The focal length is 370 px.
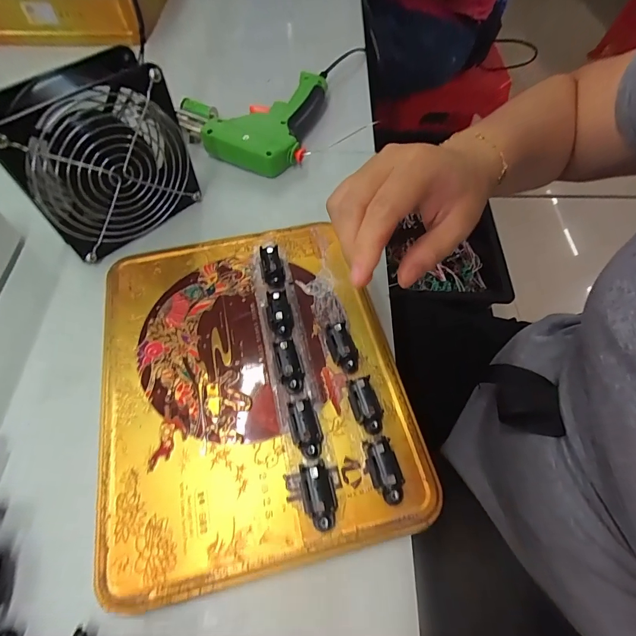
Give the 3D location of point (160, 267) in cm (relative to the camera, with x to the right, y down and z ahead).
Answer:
(-12.6, -4.0, 29.9)

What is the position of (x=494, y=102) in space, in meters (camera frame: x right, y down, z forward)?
(0.481, -0.586, 1.015)

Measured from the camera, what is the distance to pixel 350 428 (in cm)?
23.4

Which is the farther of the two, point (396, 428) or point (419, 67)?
point (419, 67)

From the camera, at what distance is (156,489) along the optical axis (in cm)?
21.6

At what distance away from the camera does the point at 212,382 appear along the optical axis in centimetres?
24.9

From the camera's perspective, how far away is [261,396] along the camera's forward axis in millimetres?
243

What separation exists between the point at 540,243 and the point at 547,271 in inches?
4.50

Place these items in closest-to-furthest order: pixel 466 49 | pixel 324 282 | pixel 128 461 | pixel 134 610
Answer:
1. pixel 134 610
2. pixel 128 461
3. pixel 324 282
4. pixel 466 49

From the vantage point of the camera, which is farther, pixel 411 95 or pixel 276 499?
pixel 411 95

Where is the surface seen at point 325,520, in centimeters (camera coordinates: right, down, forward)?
(0.4, 10.9, 20.1)

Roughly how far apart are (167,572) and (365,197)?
22.2cm

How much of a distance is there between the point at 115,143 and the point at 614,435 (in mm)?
380

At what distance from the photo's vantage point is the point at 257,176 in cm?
37.1

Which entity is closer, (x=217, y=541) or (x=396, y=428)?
(x=217, y=541)

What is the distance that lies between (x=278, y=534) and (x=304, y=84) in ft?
1.383

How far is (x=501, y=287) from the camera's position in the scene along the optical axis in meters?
0.586

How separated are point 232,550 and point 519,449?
27.0 centimetres

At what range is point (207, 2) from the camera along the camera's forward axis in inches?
26.58

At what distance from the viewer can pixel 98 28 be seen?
49.4 cm

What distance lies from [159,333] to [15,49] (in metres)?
0.541

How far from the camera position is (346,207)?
0.197 metres

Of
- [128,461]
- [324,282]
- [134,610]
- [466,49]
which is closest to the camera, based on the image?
[134,610]
